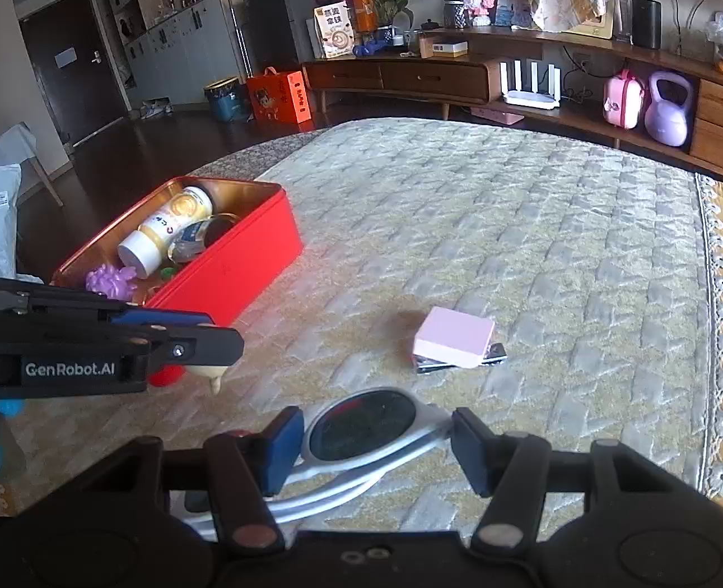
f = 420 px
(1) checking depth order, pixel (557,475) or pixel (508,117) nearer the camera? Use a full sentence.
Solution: Of the two, pixel (557,475) and pixel (508,117), the one nearest the camera is pixel (557,475).
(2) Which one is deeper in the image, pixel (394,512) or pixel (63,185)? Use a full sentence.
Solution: Between pixel (63,185) and pixel (394,512), the greater distance from the camera belongs to pixel (63,185).
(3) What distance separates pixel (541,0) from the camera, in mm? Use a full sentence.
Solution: Pixel (541,0) appears at a camera distance of 1259mm.
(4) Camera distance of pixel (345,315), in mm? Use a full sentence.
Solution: The depth of pixel (345,315) is 296mm.
